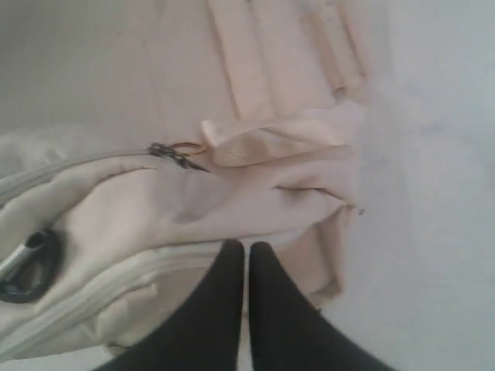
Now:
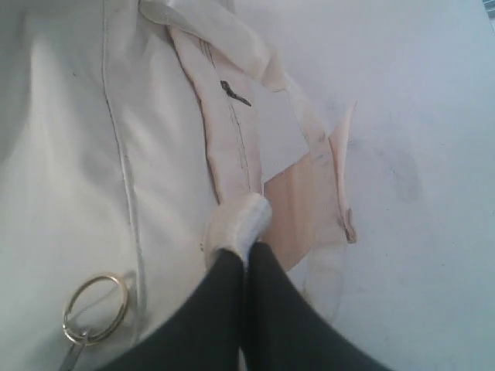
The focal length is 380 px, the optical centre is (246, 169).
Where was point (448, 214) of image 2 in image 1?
out of view
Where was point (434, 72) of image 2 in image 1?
out of view
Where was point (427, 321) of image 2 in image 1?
out of view
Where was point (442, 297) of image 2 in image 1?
out of view
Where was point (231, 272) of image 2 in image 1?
on the gripper
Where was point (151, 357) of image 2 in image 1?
on the gripper
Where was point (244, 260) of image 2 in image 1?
on the gripper
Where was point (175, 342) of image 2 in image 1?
on the gripper
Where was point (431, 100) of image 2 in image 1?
out of view
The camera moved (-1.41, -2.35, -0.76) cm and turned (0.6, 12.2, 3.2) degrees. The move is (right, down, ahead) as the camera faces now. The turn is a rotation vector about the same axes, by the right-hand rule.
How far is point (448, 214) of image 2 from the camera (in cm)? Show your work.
In image 1: out of view, so can't triangulate
Depth: about 38.1 cm
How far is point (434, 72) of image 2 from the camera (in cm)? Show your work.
In image 1: out of view, so can't triangulate
Depth: about 43.8 cm
